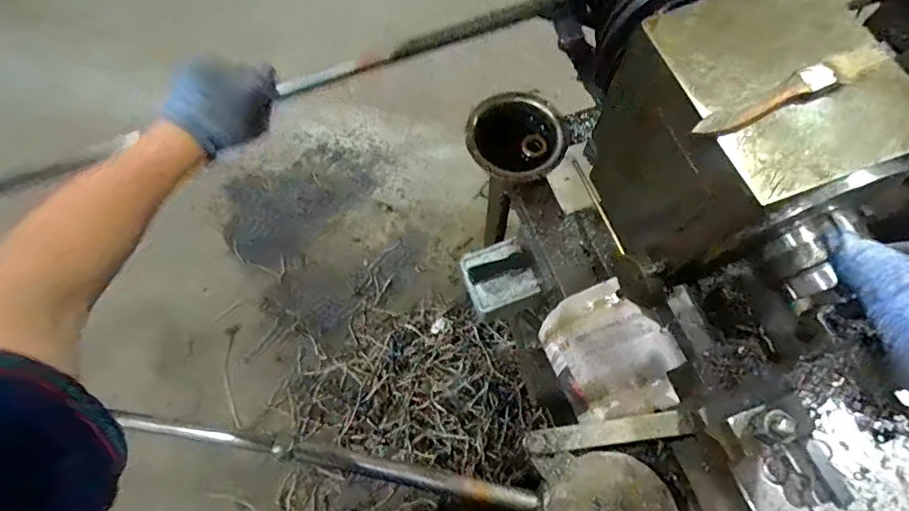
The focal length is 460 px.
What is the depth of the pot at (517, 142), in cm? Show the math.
Edges: (464, 138), (570, 138)
Physical span across the view ≈ 14.7 cm
Span in pixels = 570 − 464 = 106 px
Distance from the camera = focal length × physical span ÷ span in pixels = 460 × 14.7 ÷ 106 = 63.8 cm
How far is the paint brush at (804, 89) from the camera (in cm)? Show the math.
Edges: (691, 132), (889, 49)
Physical span across the view ≈ 15.1 cm
Span in pixels = √((889 − 691)² + (132 − 49)²) = 215 px
Distance from the camera = focal length × physical span ÷ span in pixels = 460 × 15.1 ÷ 215 = 32.3 cm
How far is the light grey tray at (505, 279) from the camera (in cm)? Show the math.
Edges: (465, 286), (534, 262)
Physical span across the view ≈ 10.3 cm
Span in pixels = √((534 − 465)² + (286 − 262)²) = 73 px
Distance from the camera = focal length × physical span ÷ span in pixels = 460 × 10.3 ÷ 73 = 64.9 cm
